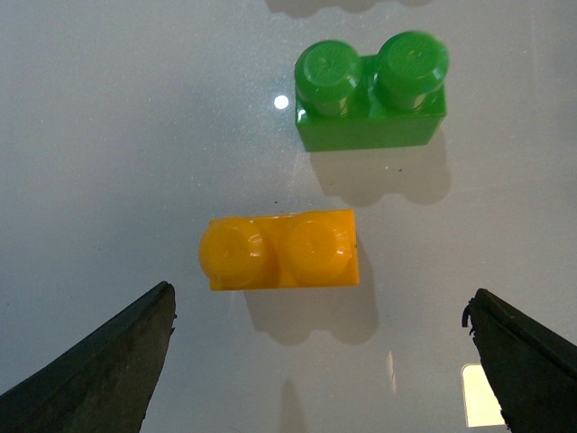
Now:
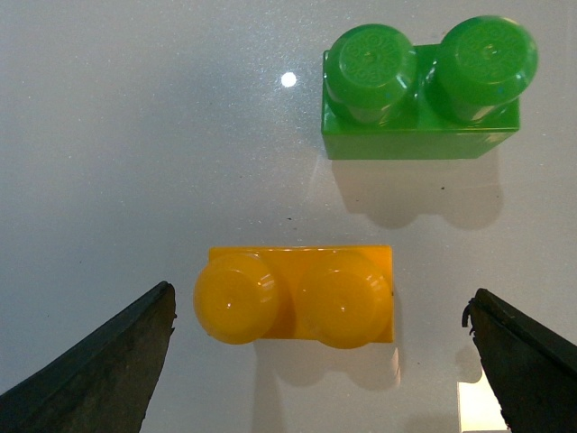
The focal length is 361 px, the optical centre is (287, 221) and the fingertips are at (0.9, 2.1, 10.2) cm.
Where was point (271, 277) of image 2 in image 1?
[260, 237]
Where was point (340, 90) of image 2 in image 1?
[306, 91]
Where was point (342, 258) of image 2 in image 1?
[313, 215]
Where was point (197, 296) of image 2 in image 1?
[202, 249]
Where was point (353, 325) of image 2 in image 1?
[321, 261]
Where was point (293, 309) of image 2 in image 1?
[278, 264]
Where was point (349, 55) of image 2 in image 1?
[311, 63]
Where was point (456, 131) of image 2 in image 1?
[400, 118]
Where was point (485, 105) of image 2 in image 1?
[416, 95]
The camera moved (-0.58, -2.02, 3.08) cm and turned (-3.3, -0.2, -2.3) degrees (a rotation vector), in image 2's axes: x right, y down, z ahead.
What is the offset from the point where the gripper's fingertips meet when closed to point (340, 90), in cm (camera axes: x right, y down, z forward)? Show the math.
Same point in image 1: (306, 91)
Lens distortion: small
Without the rotation = (306, 91) rotated by (3.3, 0.2, 2.3) degrees = (313, 68)
Shift in x = 313 - 340 = -27 px
Pixels from centre = 313 - 287 = 26 px
Depth = (focal length * move right - pixels from centre * move ahead) / shift = (361 * (-0.58) - 26 * 3.08) / (-27) = (-209.38 - 80.08) / (-27) = -289.46 / (-27) = 10.7 cm
Right of the camera = (x - centre x) * depth / focal length = (340 - 287) * 10.7 / 361 = 1.6 cm
Down from the camera = (y - centre y) * depth / focal length = (90 - 221) * 10.7 / 361 = -3.9 cm
From the fingertips = (right, down, depth) - fingertips = (1.6, -3.9, 10.7) - (0.9, 2.1, 10.2) = (0.7, -6.0, 0.5) cm
Would closing now pinch that exact spot? no
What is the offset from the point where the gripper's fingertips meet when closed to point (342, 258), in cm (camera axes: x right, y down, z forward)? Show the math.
Same point in image 1: (313, 215)
Lens distortion: small
Without the rotation = (313, 215) rotated by (3.3, 0.2, 2.3) degrees = (315, 195)
Shift in y = 195 - 258 = -63 px
Pixels from centre = 195 - 221 = -26 px
Depth = (focal length * move down - pixels from centre * move ahead) / shift = (361 * (-2.02) - (-26) * 3.08) / (-63) = (-729.22 - (-80.08)) / (-63) = -649.14 / (-63) = 10.3 cm
Right of the camera = (x - centre x) * depth / focal length = (342 - 287) * 10.3 / 361 = 1.6 cm
Down from the camera = (y - centre y) * depth / focal length = (258 - 221) * 10.3 / 361 = 1.1 cm
From the fingertips = (right, down, depth) - fingertips = (1.6, 1.1, 10.3) - (0.9, 2.1, 10.2) = (0.7, -1.0, 0.1) cm
Would closing now pinch that exact spot? maybe
